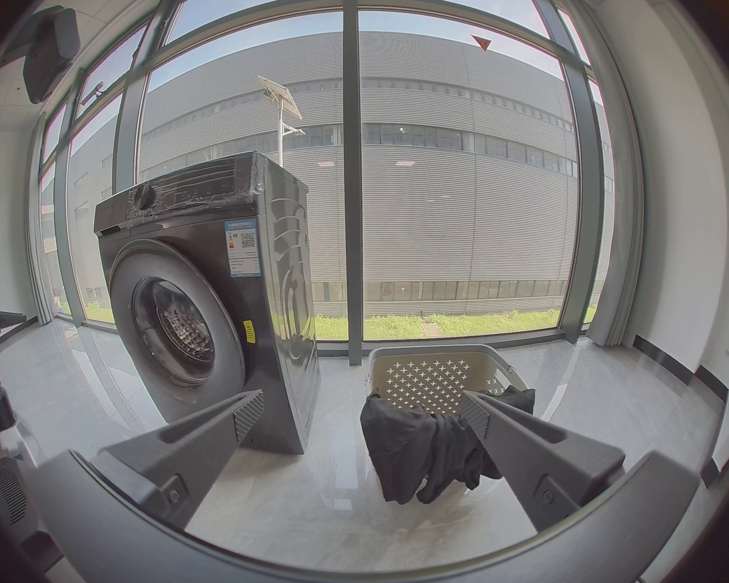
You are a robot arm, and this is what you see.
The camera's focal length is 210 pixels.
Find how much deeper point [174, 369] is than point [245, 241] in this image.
110mm.

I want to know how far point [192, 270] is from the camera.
323mm.

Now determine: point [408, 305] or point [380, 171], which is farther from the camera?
Point [408, 305].

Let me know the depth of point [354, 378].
963mm.

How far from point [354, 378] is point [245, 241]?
812mm.

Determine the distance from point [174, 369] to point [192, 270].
384mm.

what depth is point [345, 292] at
1074mm.

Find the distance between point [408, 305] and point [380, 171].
690mm.

